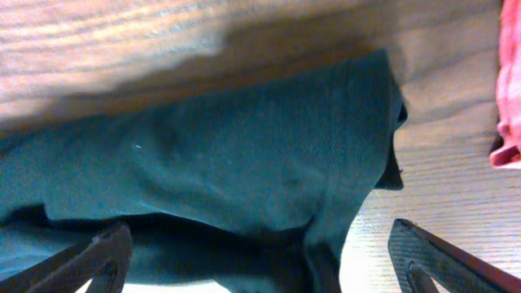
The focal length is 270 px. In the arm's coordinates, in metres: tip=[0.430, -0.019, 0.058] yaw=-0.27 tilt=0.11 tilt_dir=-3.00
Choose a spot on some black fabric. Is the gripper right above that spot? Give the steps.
Black fabric: pixel (238, 172)
Going straight down, the gripper lands at: (263, 199)
Error right in the image: about -0.011 m
Error up in the image: about 0.016 m
Image right, in the arm's axes = (cos(yaw), sin(yaw)) = (cos(-0.27), sin(-0.27)) = (0.964, -0.267)
Image up, in the arm's axes = (-sin(yaw), cos(yaw)) = (0.267, 0.964)
Move = error right * image right + error up * image up = -0.011 * (0.964, -0.267) + 0.016 * (0.267, 0.964) = (-0.006, 0.018) m
Goal = tip + move = (0.430, -0.019) + (-0.006, 0.018) = (0.424, -0.001) m
Distance to move = sqrt((-0.006)^2 + 0.018^2) = 0.019 m
Lined up (within 0.02 m)? 0.019 < 0.02, so yes
